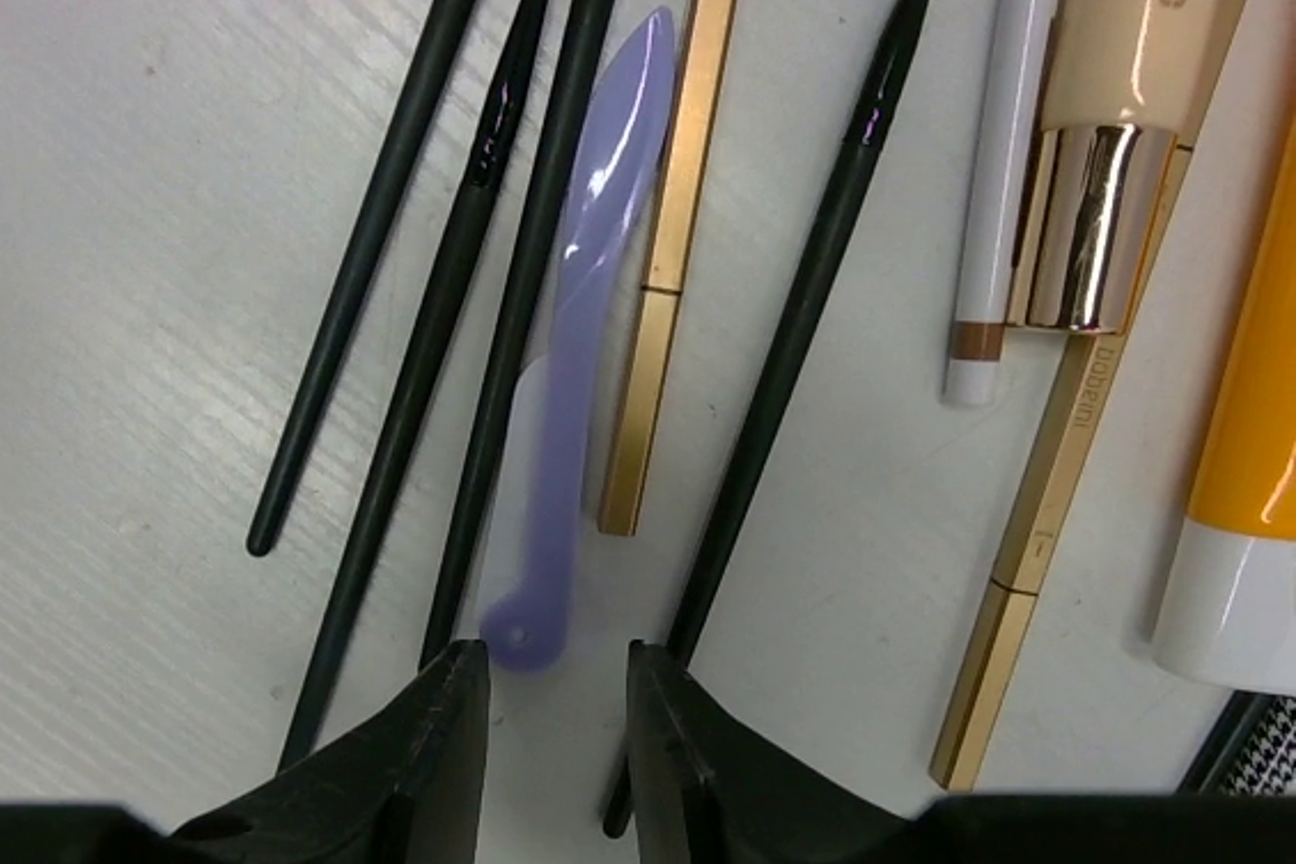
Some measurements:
If the photo is rotated 90 degrees clockwise, which ends up farther right: the gold cap seen at x=1113, y=138 or the orange tube?
The gold cap.
If the camera turned away from the gold cap seen at x=1113, y=138 by mistake, from which edge of the view would the gold cap seen at x=1113, y=138 leave, left or right?
Right.
Taking the top-left corner as the origin, which would have the minimum y pixel coordinate, the gold cap seen at x=1113, y=138 or the orange tube?
The gold cap.
Does the gold cap seen at x=1113, y=138 fall inside the left half of the frame?
No.
Moving the orange tube away from the photo's centre by pushing: which side is the pusher on, right or left?
Left.
